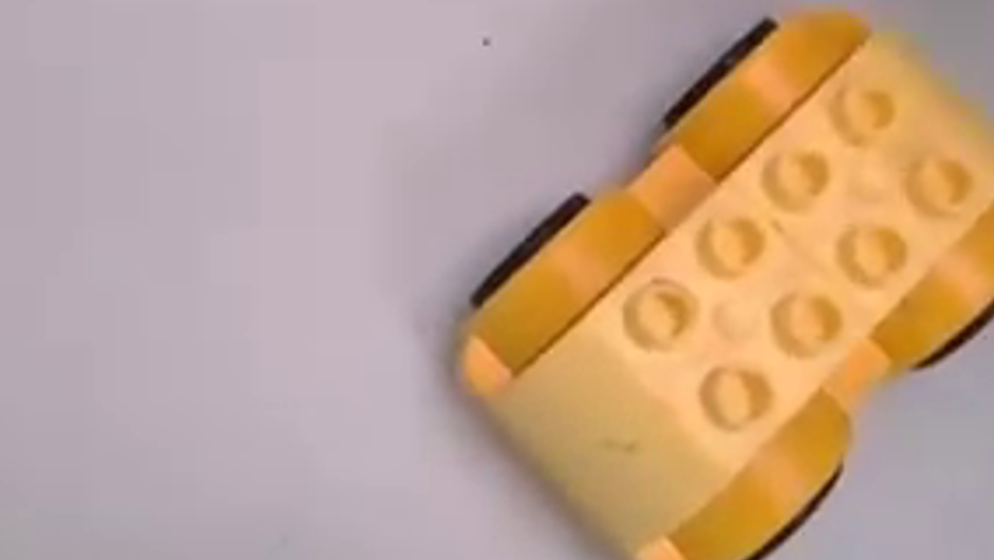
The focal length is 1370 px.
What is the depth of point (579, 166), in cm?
24.9
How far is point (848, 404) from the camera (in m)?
0.218
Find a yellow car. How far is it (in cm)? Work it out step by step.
Pixel: (677, 344)
Opposite edges: (558, 487), (954, 91)
Size in pixels = sqrt((954 - 558)^2 + (487 - 91)^2) = 560 px
True size ≈ 8.9 cm
Distance from the camera = focal length * true size / size in pixels = 1370 * 8.9 / 560 = 21.8 cm
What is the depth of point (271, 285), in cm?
23.7
